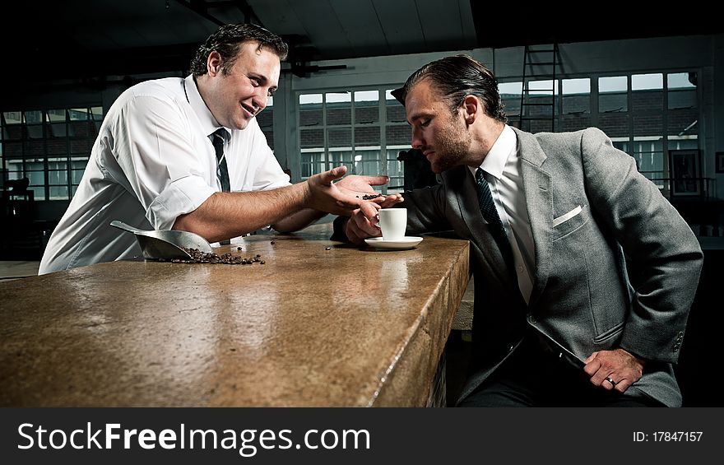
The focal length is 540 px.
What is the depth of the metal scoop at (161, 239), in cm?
136.8
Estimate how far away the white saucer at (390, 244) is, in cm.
146.1
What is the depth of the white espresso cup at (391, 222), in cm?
152.6
